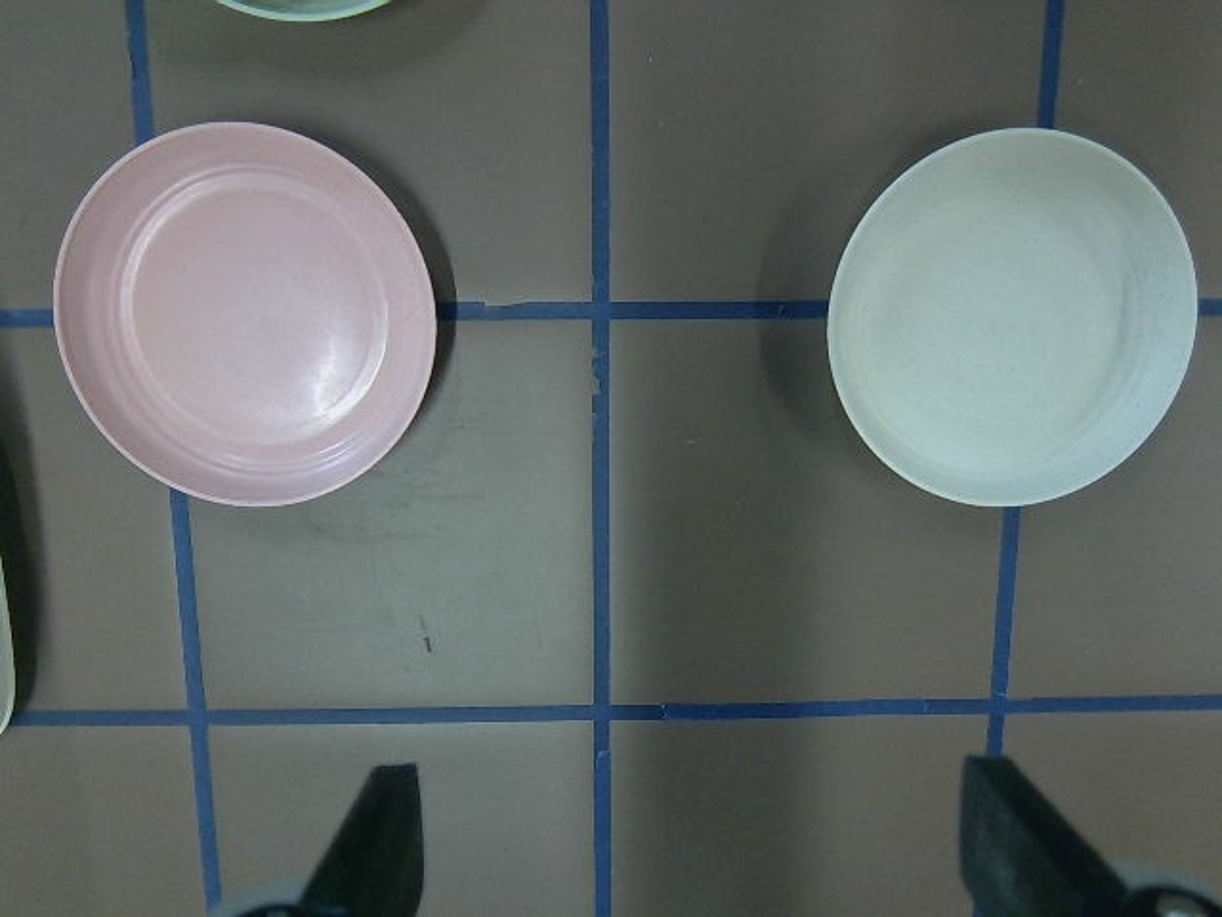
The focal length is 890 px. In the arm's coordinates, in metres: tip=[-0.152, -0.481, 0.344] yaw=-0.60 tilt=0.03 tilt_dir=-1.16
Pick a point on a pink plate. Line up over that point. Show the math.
Pink plate: at (245, 310)
Going straight down, the gripper lands at: (626, 482)
Error right in the image ≈ -0.209 m
Error up in the image ≈ 0.102 m
Image right, in the arm's axes = (cos(yaw), sin(yaw)) = (cos(-0.60), sin(-0.60)) = (0.825, -0.565)
Image up, in the arm's axes = (-sin(yaw), cos(yaw)) = (0.565, 0.825)
Move = error right × image right + error up × image up = -0.209 × (0.825, -0.565) + 0.102 × (0.565, 0.825) = (-0.115, 0.202) m
Goal = tip + move = (-0.152, -0.481) + (-0.115, 0.202) = (-0.267, -0.279) m
Distance to move = √((-0.115)² + 0.202²) = 0.232 m
Already lined up (within 0.02 m)? 0.232 ≥ 0.02, so no
